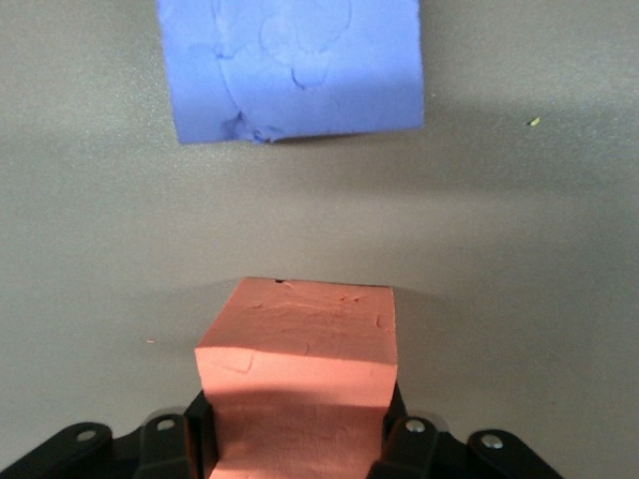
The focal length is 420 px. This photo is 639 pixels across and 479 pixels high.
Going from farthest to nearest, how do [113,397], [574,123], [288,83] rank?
[113,397] > [574,123] > [288,83]

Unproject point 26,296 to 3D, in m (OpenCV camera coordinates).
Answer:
(-0.129, 0.025, 0.185)

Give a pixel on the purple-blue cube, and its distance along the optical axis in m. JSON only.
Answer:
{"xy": [297, 55], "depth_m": 0.096}

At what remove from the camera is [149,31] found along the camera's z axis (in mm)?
153

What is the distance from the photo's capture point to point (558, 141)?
15.2cm

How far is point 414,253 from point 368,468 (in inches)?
3.16

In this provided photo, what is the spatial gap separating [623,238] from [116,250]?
20.6 cm

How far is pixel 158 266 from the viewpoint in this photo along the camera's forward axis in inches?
6.94

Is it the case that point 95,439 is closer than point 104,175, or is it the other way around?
point 95,439

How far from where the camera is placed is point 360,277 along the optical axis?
17.1 cm

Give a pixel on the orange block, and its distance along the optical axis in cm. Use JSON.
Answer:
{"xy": [298, 344], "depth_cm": 12.6}

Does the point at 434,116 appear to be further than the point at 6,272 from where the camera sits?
No

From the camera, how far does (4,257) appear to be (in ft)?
0.591

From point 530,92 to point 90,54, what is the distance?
0.162 m

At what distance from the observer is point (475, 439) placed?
0.357ft

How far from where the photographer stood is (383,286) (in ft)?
0.563

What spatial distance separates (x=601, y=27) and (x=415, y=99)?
95 mm

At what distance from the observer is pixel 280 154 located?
0.527ft

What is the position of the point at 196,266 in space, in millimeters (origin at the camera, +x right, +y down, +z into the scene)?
(-51, 11, 175)
